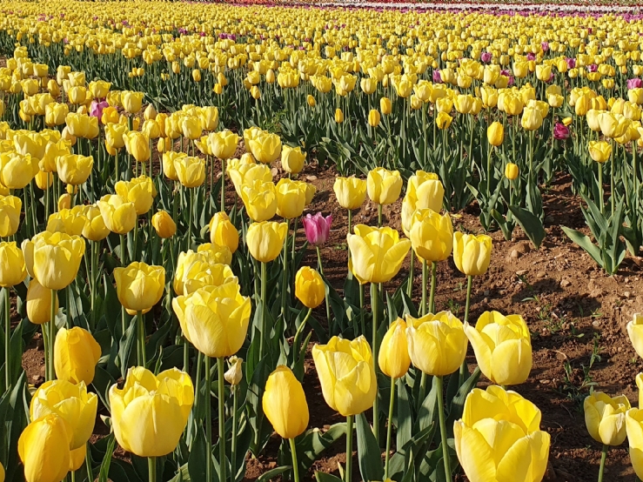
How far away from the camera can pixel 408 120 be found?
21.0 feet

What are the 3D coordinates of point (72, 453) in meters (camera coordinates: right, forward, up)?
(-0.43, 1.46, -0.37)

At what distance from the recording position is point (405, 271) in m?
4.34

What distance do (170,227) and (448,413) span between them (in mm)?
1355

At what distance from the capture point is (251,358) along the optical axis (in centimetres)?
259

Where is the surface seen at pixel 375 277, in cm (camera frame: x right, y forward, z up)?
(13, 205, -9)

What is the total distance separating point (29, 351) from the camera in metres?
3.34

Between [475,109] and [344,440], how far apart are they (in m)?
3.08

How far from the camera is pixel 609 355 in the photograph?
3.33 meters

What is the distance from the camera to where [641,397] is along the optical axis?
143 cm

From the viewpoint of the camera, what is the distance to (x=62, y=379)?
1660 mm

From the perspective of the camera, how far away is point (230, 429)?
2.54m

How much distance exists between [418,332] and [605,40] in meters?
11.5

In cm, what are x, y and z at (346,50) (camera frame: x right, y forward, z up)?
(40, 1328, 305)

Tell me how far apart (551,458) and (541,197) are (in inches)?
107

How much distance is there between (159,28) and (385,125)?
1133 cm

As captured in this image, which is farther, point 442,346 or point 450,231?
point 450,231

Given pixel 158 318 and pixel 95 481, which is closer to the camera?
pixel 95 481

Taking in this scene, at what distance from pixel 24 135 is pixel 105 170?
5.19 feet

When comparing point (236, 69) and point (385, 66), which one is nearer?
point (385, 66)

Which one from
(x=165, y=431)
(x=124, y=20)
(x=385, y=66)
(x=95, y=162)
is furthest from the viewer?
(x=124, y=20)

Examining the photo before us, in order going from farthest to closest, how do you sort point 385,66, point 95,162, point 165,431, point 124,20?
point 124,20 > point 385,66 > point 95,162 > point 165,431

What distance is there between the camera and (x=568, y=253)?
4404 millimetres
